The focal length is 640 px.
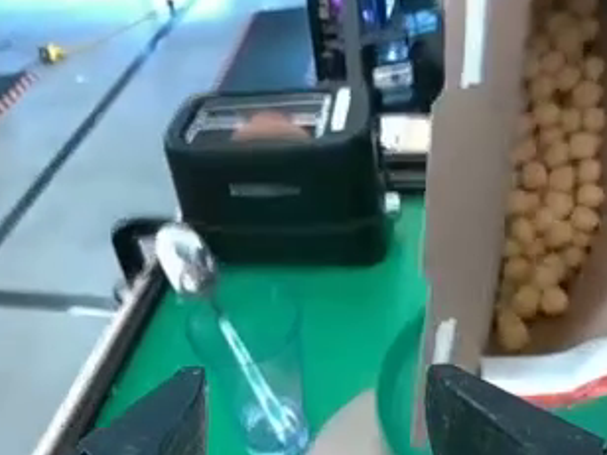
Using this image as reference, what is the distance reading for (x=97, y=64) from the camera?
3757 millimetres

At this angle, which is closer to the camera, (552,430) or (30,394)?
(552,430)

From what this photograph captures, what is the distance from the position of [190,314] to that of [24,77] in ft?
12.334

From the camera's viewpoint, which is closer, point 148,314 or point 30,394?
point 148,314

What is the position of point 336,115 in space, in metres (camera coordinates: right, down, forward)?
(0.031, -0.112, 0.663)

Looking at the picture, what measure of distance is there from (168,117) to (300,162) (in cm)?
260.9

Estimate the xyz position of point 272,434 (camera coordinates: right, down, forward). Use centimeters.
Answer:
(-2.6, 16.9, 51.0)

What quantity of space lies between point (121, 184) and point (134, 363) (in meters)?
2.157

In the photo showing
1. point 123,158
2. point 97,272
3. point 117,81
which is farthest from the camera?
point 117,81

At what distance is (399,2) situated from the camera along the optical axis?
10.802ft

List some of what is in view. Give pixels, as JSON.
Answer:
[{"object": "open box", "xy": [548, 142]}]

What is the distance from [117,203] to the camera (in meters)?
2.588

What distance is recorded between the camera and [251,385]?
0.461 metres

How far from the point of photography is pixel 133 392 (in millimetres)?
618

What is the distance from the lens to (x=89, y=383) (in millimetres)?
612

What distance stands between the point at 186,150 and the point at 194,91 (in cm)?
273.8

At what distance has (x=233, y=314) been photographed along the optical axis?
51.0 centimetres

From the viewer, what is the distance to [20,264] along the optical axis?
2336 millimetres
